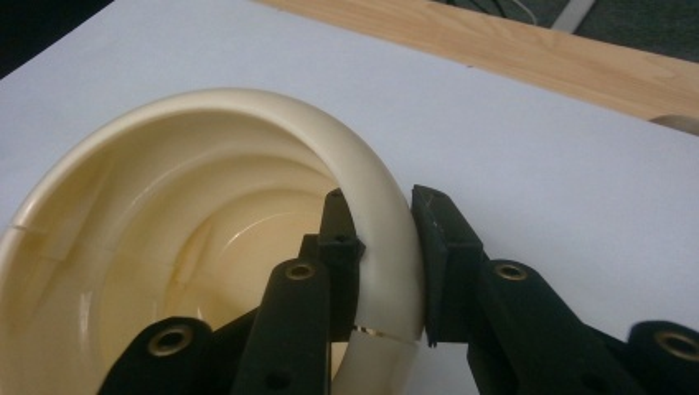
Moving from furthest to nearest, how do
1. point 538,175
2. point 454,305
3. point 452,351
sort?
point 538,175
point 452,351
point 454,305

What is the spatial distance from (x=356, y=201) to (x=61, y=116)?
1.189 feet

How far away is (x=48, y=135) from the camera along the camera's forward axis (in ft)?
1.00

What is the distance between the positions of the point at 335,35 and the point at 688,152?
0.886 ft

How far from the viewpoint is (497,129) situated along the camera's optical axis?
245 mm

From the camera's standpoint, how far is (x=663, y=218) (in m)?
0.20

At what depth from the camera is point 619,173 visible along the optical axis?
217 mm

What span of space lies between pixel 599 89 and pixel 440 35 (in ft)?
0.46

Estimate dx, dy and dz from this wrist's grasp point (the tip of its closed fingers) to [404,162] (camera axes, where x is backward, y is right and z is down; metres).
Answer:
(-0.129, 0.029, -0.030)

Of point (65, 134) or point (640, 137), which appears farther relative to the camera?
point (65, 134)

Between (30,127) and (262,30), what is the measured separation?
0.22 metres

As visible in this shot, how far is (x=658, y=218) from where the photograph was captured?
7.88 inches

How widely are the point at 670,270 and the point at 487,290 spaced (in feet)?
0.61

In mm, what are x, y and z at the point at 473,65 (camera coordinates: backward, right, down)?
(-308, 108, -114)

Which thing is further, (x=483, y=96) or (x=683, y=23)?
(x=683, y=23)

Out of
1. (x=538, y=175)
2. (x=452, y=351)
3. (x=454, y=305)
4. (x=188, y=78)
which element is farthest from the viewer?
(x=188, y=78)

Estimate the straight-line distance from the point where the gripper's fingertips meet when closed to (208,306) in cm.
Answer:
9.2

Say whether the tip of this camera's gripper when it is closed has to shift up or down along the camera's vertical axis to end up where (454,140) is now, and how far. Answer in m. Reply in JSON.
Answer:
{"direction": "up", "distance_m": 0.045}

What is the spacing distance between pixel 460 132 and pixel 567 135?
0.07 m

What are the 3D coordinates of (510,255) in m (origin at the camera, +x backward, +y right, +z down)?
(-0.200, 0.090, 0.033)

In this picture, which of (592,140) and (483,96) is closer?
(592,140)

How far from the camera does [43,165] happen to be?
28.6cm

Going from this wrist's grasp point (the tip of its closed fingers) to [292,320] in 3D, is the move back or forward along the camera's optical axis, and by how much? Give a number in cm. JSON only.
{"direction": "back", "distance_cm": 5.6}

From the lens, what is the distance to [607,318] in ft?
0.58

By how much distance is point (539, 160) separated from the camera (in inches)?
9.00

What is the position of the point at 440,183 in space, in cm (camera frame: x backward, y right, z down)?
(-22.9, 5.9, -0.9)

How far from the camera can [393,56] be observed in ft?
0.97
